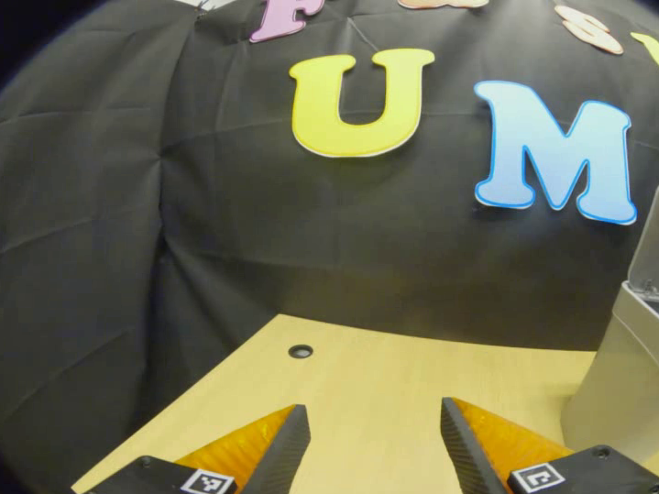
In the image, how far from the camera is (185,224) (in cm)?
83.0

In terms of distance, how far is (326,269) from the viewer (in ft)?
2.24

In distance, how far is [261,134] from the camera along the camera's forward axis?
698 millimetres

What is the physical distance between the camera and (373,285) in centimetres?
64.9

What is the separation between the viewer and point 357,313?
674mm

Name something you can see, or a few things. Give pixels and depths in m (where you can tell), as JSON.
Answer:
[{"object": "light wooden table", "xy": [370, 381], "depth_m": 0.543}, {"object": "grey desktop bin", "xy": [641, 381]}]

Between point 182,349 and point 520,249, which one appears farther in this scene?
point 182,349

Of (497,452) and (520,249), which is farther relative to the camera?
(520,249)

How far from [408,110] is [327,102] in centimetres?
19.1

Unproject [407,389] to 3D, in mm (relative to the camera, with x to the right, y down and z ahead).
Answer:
(151, 325, 507)

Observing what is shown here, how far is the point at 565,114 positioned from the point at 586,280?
43.4cm

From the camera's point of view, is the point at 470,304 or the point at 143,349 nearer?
the point at 470,304

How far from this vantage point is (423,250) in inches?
23.47

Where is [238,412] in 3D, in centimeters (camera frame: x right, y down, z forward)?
(-18.4, 34.3, 45.0)

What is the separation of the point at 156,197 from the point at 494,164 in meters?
0.98

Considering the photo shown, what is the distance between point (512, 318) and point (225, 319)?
0.78m

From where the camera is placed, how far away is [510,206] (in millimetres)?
505

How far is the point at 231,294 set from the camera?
796mm
